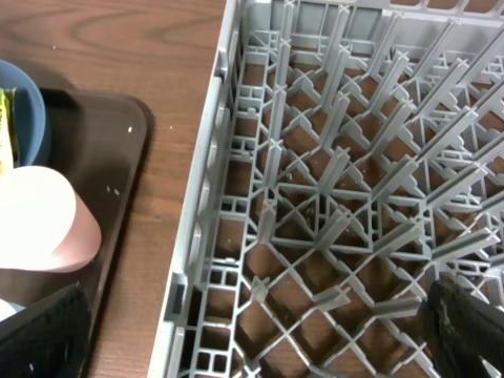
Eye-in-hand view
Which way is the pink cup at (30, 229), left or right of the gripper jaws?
Left
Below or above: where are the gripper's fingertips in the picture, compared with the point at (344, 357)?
Above
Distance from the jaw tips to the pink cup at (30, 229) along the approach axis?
131 mm
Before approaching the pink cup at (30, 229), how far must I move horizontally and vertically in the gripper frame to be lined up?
Left by 155 mm, down by 54 mm
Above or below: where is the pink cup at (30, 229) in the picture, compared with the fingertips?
Above
